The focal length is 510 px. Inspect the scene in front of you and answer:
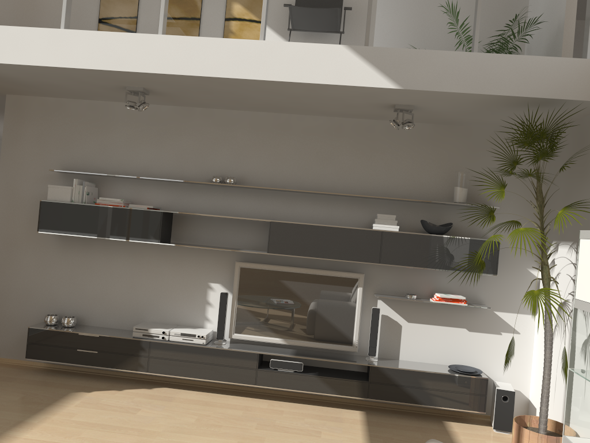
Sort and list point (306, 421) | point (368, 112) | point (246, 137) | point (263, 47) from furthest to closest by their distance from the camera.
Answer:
point (246, 137)
point (368, 112)
point (306, 421)
point (263, 47)

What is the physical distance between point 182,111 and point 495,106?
2879 millimetres

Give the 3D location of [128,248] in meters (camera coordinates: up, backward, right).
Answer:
(-0.27, -5.06, -1.64)

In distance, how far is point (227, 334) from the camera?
4955 millimetres

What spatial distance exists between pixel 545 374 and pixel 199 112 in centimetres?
376

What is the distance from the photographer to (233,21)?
16.4 feet

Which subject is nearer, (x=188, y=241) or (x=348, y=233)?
(x=348, y=233)

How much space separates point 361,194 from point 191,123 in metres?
1.81

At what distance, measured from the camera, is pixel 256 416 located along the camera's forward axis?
14.2 feet

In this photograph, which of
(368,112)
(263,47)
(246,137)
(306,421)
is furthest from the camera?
(246,137)

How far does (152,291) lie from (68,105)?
2.05 m

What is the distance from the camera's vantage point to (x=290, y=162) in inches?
194

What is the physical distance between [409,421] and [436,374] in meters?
0.48

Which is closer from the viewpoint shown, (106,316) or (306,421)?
(306,421)

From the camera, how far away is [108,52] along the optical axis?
3.96 meters

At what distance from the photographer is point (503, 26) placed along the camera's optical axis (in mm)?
5849

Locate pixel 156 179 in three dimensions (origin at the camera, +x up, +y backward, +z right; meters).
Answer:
(0.40, -4.86, -1.32)

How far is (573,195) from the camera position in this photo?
4159 millimetres

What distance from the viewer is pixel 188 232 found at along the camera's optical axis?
5008mm

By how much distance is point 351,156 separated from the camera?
488cm

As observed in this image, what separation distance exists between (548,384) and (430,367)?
1.07 metres

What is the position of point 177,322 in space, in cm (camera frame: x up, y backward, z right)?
(-98, -500, -115)

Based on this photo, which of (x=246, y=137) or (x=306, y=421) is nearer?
(x=306, y=421)
